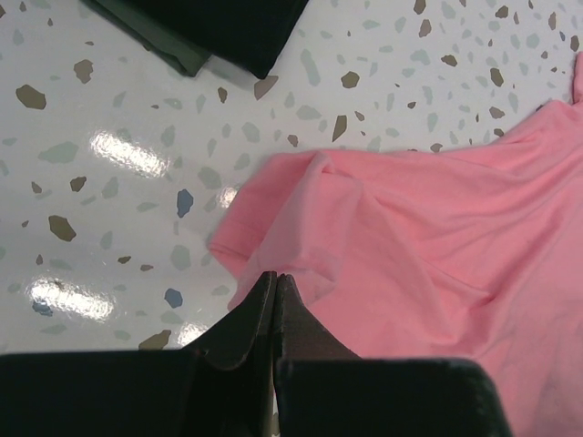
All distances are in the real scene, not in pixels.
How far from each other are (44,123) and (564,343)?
0.55 metres

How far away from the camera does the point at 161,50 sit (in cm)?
25.8

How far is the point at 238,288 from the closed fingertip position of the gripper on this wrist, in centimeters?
14.5

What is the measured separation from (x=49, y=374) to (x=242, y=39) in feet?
0.85

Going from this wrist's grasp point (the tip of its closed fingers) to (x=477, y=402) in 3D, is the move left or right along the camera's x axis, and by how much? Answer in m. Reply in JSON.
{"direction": "right", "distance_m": 0.024}

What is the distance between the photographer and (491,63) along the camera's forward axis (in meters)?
0.37

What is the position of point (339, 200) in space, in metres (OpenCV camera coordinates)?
(0.035, -0.017, 0.298)

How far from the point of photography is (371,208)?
30.9 centimetres

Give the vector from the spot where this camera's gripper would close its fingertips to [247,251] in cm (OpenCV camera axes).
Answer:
(-3.2, 0.0, 13.4)

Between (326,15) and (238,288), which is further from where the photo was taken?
(326,15)

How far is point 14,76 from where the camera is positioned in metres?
0.24

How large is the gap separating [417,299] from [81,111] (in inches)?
12.52

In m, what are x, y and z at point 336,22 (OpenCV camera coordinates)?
(0.035, -0.178, 0.314)

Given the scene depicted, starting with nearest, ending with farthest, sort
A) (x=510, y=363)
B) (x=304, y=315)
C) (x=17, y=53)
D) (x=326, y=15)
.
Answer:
(x=304, y=315)
(x=17, y=53)
(x=326, y=15)
(x=510, y=363)

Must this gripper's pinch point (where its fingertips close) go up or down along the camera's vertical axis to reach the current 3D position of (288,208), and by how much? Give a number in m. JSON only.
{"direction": "up", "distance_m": 0.034}

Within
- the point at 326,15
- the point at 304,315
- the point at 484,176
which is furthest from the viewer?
the point at 484,176

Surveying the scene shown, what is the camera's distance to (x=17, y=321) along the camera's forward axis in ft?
0.79

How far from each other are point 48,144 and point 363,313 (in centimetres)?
28.0

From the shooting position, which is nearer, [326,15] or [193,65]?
[193,65]

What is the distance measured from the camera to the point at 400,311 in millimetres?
330

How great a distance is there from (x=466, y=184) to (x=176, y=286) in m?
0.29

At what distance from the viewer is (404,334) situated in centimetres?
33.2

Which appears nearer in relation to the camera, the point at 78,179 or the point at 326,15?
the point at 78,179

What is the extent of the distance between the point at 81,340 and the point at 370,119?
0.965 feet

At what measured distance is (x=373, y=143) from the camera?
32.6cm

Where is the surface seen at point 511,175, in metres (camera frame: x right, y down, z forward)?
(0.226, -0.049, 0.371)

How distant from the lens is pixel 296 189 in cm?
28.7
